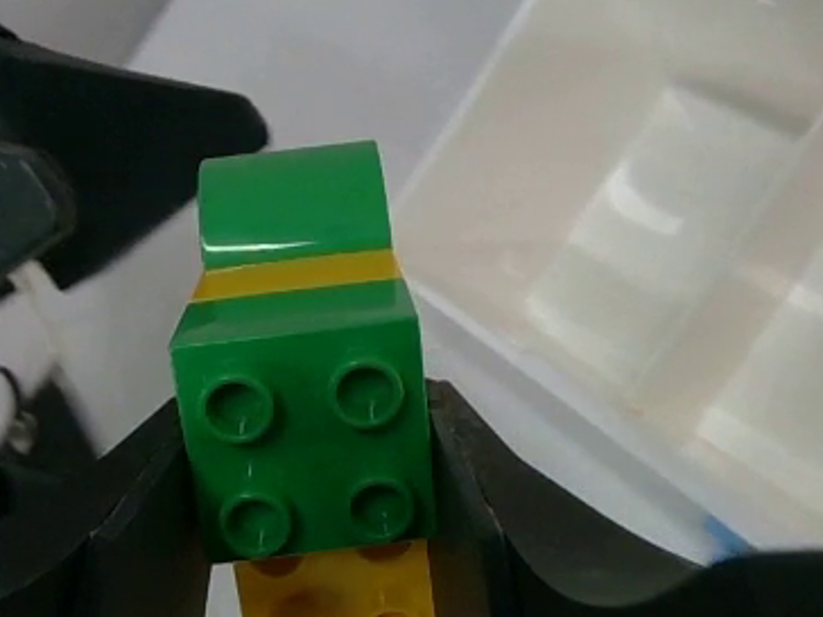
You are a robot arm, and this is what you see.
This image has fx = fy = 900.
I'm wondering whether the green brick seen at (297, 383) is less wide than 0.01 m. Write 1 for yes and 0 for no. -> 0
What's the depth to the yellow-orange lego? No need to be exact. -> Approx. 0.14 m
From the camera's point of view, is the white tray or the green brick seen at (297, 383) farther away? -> The white tray
